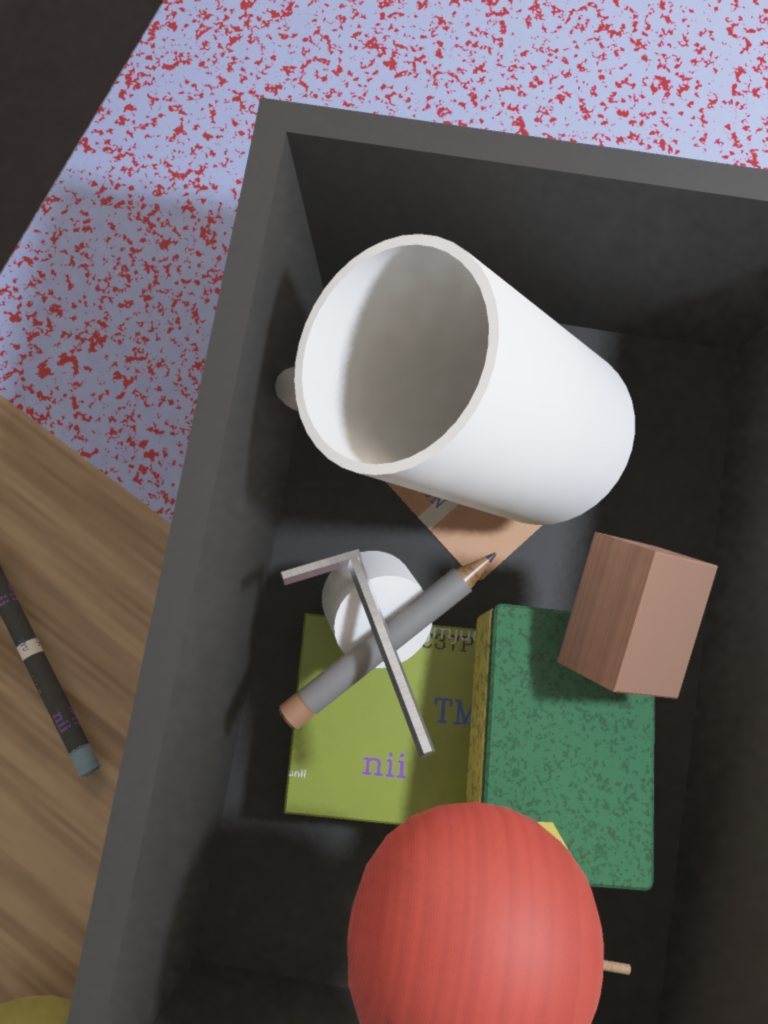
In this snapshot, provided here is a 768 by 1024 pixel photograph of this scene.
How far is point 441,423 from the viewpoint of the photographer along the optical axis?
0.331 metres

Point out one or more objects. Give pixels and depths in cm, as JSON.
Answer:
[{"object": "pen", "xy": [369, 648], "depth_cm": 29.0}, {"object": "sponge", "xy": [562, 746], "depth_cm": 28.7}]

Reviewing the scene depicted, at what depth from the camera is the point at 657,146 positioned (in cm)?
38.8

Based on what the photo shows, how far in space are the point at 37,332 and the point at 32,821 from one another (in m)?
0.208

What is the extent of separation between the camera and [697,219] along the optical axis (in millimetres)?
272

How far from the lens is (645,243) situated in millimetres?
293

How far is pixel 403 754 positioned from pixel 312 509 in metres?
0.107

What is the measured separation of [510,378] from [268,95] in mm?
241

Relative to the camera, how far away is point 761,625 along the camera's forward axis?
29.6cm

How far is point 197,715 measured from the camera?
10.79 inches

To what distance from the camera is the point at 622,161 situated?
0.259m

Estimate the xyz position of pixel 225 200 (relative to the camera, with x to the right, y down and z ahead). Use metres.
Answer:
(-0.071, -0.140, 0.390)

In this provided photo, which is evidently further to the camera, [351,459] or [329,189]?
[329,189]

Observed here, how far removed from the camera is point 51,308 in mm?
384

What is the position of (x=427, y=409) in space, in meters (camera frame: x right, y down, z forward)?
(0.016, -0.038, 0.323)

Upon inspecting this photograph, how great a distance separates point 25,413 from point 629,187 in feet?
0.865

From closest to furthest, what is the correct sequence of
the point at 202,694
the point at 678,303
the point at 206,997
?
the point at 202,694, the point at 206,997, the point at 678,303

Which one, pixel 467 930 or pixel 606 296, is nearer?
pixel 467 930
